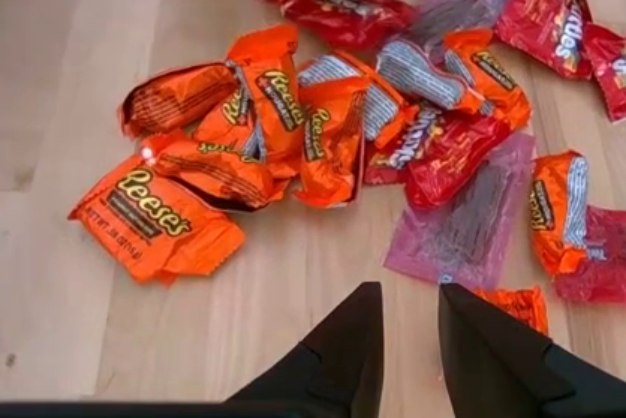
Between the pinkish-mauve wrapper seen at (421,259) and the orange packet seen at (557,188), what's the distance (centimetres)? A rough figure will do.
I'd say 9 cm.
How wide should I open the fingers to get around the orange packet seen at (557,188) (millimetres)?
My estimate is 29 mm.
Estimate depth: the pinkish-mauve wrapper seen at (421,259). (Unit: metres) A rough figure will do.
It's 0.26 m away.
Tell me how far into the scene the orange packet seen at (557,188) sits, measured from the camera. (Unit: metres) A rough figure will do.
About 0.27 m from the camera.
